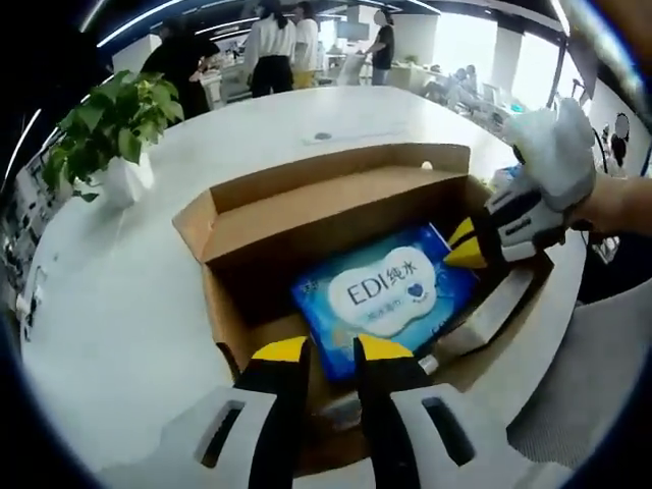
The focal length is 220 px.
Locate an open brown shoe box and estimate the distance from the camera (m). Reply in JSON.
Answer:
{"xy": [219, 306], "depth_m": 0.126}

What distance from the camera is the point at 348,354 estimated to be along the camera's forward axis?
152 mm

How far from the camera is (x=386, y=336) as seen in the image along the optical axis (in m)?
0.16

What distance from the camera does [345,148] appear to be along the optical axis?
0.41m

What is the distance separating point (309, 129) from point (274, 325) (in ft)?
1.49

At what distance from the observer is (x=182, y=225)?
129 mm

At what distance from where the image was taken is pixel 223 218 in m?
0.23

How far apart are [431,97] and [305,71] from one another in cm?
253.8

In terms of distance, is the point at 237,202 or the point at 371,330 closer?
the point at 371,330

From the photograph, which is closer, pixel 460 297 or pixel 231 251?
pixel 231 251

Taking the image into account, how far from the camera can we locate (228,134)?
483 millimetres

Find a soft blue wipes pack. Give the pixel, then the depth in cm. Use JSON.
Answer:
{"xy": [382, 295], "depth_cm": 18.1}

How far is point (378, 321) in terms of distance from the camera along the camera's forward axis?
0.17 m

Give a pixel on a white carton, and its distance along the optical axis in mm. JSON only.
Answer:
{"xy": [499, 311], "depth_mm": 136}

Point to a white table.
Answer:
(112, 306)

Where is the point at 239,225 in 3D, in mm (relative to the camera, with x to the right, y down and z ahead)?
(-89, -16, 190)

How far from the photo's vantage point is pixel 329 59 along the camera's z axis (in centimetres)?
313.3

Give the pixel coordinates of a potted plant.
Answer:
[112, 122]

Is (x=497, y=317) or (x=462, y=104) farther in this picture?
(x=462, y=104)

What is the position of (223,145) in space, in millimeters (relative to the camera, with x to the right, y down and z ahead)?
(-273, -242, 442)

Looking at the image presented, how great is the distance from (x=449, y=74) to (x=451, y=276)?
14.632 feet

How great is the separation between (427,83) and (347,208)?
4.50 m
